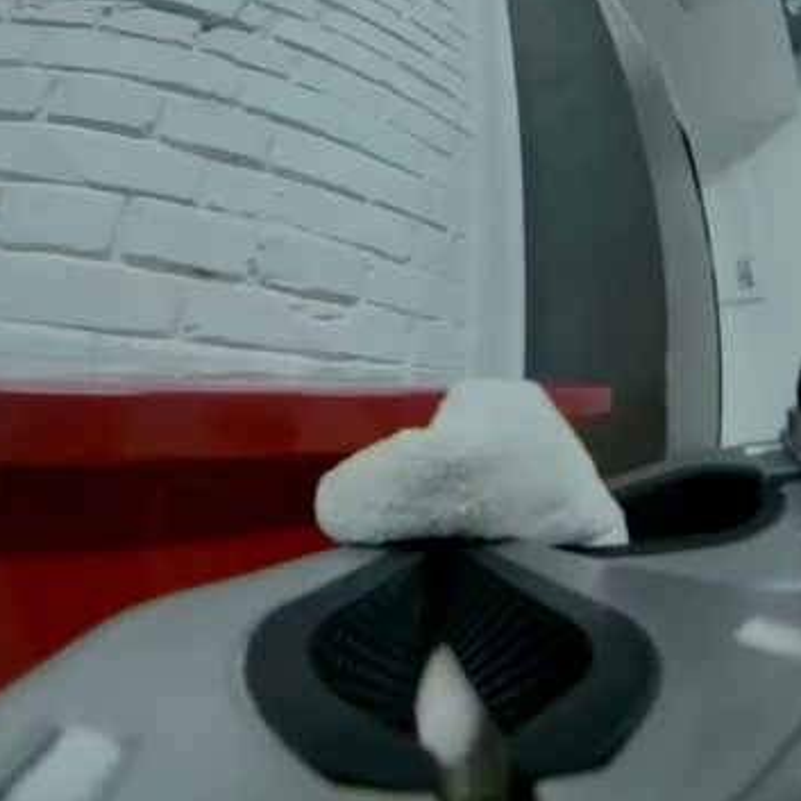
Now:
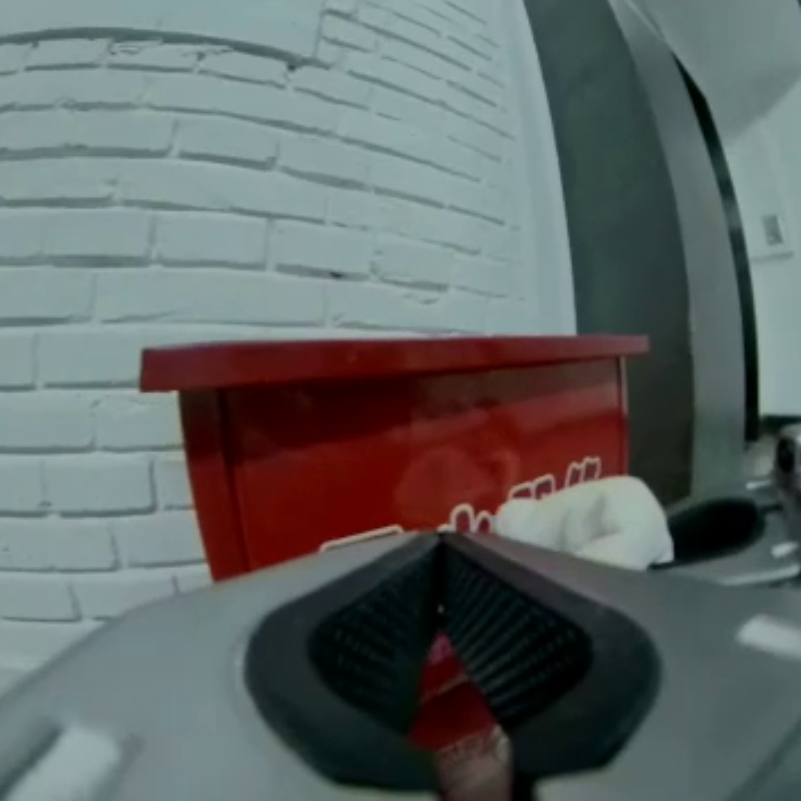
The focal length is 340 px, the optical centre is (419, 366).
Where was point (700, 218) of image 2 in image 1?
[684, 244]
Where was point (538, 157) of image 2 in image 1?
[499, 161]
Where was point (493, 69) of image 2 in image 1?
[459, 60]
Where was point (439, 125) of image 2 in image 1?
[377, 108]
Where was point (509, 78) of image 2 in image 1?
[476, 73]
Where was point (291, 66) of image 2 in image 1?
[206, 27]
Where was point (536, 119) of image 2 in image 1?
[501, 119]
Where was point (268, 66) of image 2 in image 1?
[178, 25]
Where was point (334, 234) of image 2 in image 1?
[208, 221]
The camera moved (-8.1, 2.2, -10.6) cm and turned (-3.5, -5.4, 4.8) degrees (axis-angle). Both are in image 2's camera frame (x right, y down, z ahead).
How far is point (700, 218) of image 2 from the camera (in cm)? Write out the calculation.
Same point in image 1: (684, 244)
Lens distortion: too large to triangulate
Depth by eye ~ 45.5 cm
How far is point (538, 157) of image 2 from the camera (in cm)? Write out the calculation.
Same point in image 1: (499, 161)
Lens distortion: too large to triangulate
Depth by eye ~ 56.6 cm
